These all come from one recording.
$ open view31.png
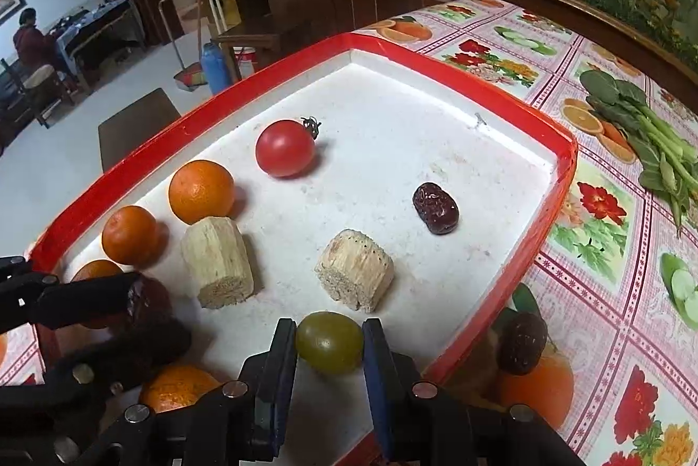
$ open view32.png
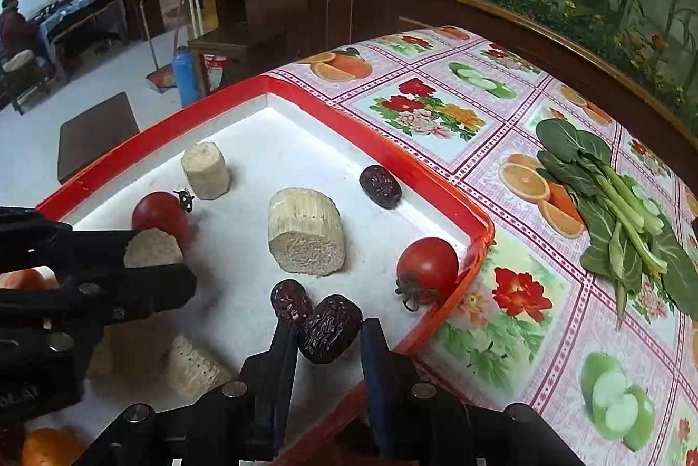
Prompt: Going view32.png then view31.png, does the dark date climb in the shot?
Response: yes

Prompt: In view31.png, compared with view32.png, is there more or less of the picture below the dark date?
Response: more

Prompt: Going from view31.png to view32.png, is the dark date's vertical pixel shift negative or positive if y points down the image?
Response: positive

